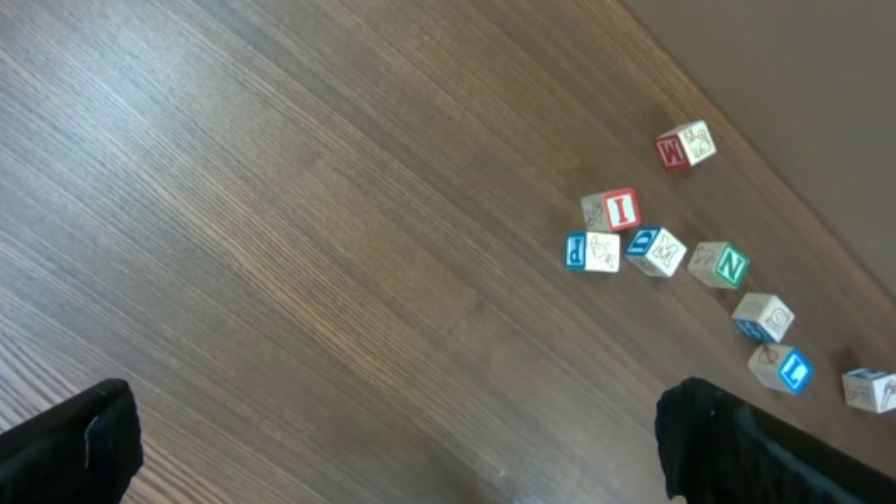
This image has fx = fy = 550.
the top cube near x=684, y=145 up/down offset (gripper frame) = down 7.8 centimeters
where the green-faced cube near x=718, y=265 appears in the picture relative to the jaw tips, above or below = above
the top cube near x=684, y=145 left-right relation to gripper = right
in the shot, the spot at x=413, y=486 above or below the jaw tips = below
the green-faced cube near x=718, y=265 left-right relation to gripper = right
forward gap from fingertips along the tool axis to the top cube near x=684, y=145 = 36.8 centimeters
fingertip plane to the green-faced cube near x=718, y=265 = 32.4 centimeters
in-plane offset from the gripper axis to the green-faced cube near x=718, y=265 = right 25.9 centimeters / down 17.0 centimeters
